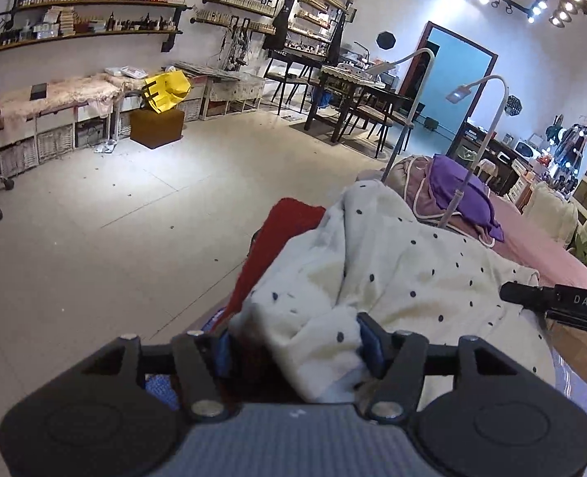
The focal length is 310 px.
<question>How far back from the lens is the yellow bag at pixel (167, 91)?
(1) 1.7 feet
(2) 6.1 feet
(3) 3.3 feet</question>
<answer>2</answer>
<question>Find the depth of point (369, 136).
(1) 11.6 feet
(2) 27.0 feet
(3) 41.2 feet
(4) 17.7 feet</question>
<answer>1</answer>
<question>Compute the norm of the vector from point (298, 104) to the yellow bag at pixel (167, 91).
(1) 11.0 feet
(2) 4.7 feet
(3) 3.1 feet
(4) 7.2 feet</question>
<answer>4</answer>
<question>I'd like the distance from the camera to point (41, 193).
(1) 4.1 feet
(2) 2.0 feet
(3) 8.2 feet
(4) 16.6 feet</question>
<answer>1</answer>
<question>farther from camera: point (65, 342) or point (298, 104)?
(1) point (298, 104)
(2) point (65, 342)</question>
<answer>1</answer>
